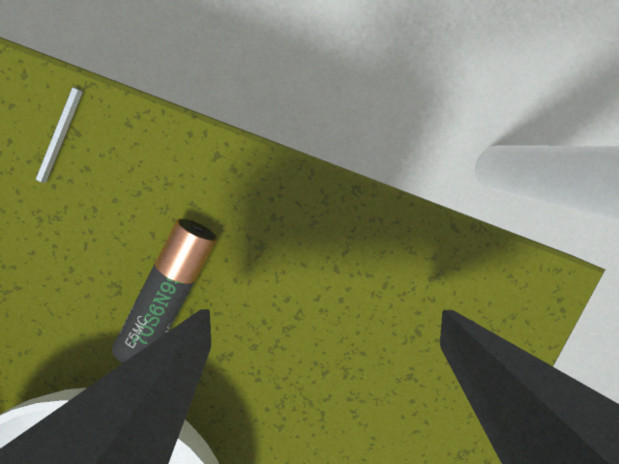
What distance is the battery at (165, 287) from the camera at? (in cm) approximately 17 cm
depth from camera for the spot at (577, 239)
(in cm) approximately 90 cm
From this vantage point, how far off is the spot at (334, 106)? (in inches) approximately 34 in
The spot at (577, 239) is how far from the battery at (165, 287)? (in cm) approximately 96 cm
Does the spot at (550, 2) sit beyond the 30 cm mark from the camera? yes
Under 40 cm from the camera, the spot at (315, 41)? no
